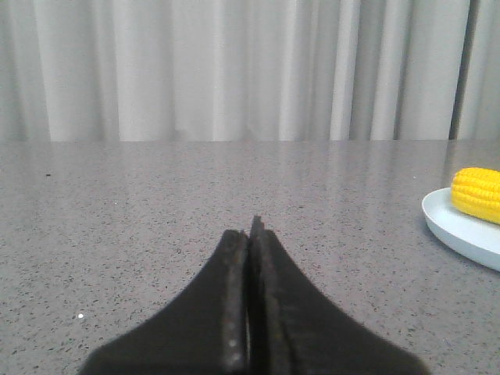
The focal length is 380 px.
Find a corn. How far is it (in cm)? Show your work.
Position in the image: (474, 185)
Endpoints: (475, 167), (475, 216)
Size in pixels = 216 - 167 = 49 px
True size ~ 5.2 cm
Distance = focal length * true size / size in pixels = 380 * 5.2 / 49 = 40.3 cm
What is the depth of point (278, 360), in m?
0.066
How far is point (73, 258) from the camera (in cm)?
32.5
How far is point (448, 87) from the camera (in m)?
0.751
